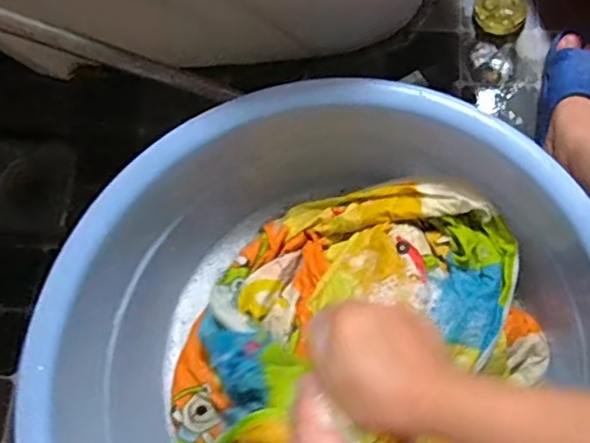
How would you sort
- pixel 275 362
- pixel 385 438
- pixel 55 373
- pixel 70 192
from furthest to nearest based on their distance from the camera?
1. pixel 70 192
2. pixel 55 373
3. pixel 275 362
4. pixel 385 438

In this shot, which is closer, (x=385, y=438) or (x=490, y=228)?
(x=385, y=438)

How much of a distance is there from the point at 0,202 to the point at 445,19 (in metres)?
0.597

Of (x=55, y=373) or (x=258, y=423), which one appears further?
(x=55, y=373)

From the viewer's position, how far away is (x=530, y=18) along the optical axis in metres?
0.731

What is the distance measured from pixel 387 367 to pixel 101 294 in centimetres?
30.0

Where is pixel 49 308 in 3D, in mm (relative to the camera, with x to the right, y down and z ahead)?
(-196, 70, 559)

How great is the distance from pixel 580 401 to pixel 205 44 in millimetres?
536

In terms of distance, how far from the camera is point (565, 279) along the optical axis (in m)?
0.533

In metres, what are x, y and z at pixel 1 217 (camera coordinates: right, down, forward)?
(-0.347, -0.007, 0.829)

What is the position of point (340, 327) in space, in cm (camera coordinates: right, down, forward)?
(3.4, 7.4, 43.1)

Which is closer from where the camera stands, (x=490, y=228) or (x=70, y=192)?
(x=490, y=228)

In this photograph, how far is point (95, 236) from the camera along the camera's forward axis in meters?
0.568

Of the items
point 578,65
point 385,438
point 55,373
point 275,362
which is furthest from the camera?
point 578,65

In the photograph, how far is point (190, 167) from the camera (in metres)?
0.603

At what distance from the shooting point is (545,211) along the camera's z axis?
0.511 m

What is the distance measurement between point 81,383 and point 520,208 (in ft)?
1.364

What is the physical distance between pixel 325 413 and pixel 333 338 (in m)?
0.049

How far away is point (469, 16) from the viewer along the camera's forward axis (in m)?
0.756

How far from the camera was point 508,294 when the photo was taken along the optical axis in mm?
569

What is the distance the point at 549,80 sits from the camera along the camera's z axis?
69.1cm

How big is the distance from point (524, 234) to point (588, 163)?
92mm

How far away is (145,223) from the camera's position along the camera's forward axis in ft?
2.038
